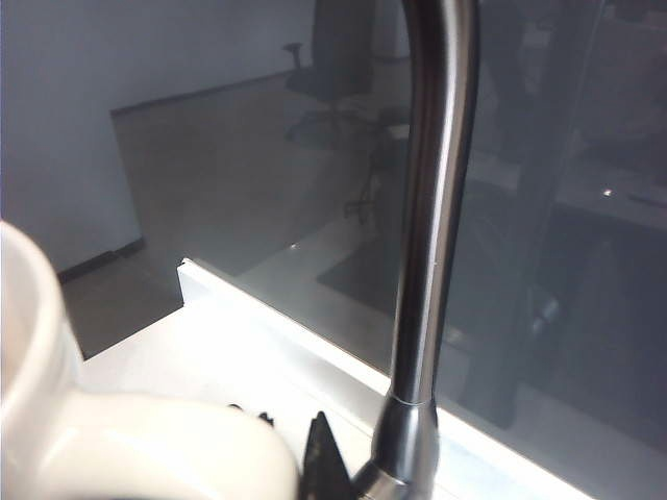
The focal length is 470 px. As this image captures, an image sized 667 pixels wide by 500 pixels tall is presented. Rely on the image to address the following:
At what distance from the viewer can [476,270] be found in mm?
286

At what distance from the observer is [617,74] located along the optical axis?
19.5 cm

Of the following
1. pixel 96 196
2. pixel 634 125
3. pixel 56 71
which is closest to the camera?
pixel 634 125

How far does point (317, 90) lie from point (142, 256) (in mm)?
398

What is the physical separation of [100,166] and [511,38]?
51.1 cm

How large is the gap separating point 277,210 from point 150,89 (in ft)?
0.567

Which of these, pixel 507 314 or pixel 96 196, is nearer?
pixel 507 314

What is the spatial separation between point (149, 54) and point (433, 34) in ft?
1.095

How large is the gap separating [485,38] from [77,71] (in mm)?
465

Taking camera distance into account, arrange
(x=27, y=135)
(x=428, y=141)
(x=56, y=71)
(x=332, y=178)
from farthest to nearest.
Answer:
(x=27, y=135)
(x=56, y=71)
(x=332, y=178)
(x=428, y=141)

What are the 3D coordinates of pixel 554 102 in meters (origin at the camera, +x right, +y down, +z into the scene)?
(0.097, -0.066, 0.216)

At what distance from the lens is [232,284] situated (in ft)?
1.607

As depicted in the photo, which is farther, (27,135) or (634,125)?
(27,135)

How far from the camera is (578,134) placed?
0.215m

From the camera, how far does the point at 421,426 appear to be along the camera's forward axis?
0.841 ft

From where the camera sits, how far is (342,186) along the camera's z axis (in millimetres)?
327

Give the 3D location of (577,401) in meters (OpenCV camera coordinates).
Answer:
(0.139, 0.089, 0.278)

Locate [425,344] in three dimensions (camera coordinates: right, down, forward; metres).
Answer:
(0.042, 0.047, 0.231)

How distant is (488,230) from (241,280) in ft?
0.913

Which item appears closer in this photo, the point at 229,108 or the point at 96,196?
the point at 229,108

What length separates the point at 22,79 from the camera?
623 millimetres

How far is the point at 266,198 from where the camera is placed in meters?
0.390

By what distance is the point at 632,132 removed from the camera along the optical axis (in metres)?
0.202
